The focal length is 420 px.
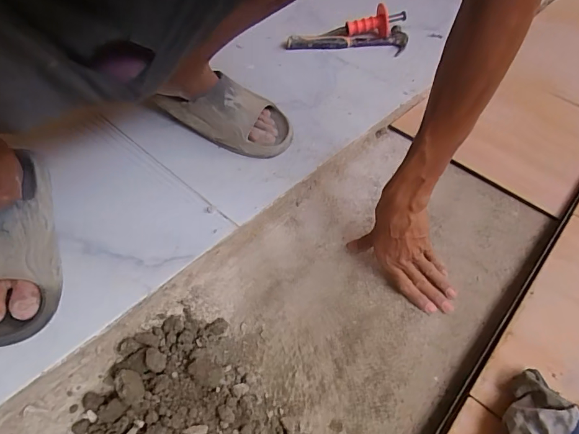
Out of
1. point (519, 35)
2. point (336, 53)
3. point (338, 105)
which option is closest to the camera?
point (519, 35)

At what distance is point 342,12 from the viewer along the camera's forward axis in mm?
1175

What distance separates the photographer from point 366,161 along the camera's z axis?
799 millimetres

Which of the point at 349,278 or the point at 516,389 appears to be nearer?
the point at 516,389

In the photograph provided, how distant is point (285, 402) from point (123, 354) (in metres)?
0.21

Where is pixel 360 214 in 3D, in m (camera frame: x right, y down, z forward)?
(0.121, -0.004, 0.715)

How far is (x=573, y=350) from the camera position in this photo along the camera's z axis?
1.810 feet

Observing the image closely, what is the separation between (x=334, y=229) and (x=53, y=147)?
1.508ft

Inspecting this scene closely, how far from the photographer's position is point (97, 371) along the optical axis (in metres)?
0.52

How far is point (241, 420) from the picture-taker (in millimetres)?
465

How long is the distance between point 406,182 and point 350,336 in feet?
0.72

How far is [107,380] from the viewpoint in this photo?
1.642 feet

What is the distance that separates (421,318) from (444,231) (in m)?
0.17

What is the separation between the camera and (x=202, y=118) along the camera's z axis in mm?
706

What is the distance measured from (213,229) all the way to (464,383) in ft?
1.30

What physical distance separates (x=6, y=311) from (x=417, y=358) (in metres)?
0.51

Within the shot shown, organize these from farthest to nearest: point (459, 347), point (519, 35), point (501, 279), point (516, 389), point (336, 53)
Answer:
point (336, 53) > point (501, 279) > point (459, 347) > point (516, 389) > point (519, 35)

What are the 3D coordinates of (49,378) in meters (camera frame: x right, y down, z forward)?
(-0.285, 0.192, 0.497)

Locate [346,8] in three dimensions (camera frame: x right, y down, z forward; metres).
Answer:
(0.159, -0.583, 1.166)

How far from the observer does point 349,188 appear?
74.9 centimetres

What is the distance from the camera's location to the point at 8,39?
281mm

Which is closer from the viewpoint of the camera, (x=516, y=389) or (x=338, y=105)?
(x=516, y=389)

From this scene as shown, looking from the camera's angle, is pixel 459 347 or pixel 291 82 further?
pixel 291 82
